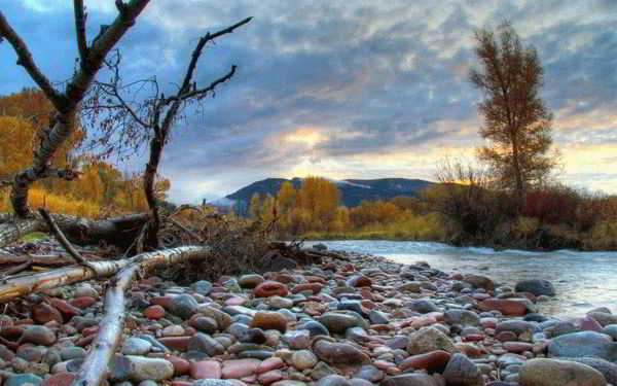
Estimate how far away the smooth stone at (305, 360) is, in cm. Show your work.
Opposite edges: (289, 359), (317, 359)
True size: about 14.5 cm
Size in the image = 317 - 289 = 28 px
Focal length: about 460 px
Distance from the camera = focal length * true size / size in the image = 460 * 14.5 / 28 = 238.2 cm
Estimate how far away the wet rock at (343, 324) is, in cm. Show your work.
Opposite edges: (318, 320), (363, 322)
True size: about 29.7 cm
Size in the image = sqrt((363 - 318)^2 + (322 - 320)^2) = 45 px
Distance from the camera = focal length * true size / size in the image = 460 * 29.7 / 45 = 303.6 cm
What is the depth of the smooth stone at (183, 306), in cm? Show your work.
Opposite edges: (171, 306), (197, 306)
True size: about 18.9 cm
Size in the image = 197 - 171 = 26 px
Distance from the camera = focal length * true size / size in the image = 460 * 18.9 / 26 = 334.4 cm
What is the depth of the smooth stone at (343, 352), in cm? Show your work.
Opposite edges: (312, 348), (368, 358)
True size: about 30.2 cm
Size in the image = sqrt((368 - 312)^2 + (358 - 348)^2) = 57 px
Distance from the camera = focal length * true size / size in the image = 460 * 30.2 / 57 = 243.7 cm
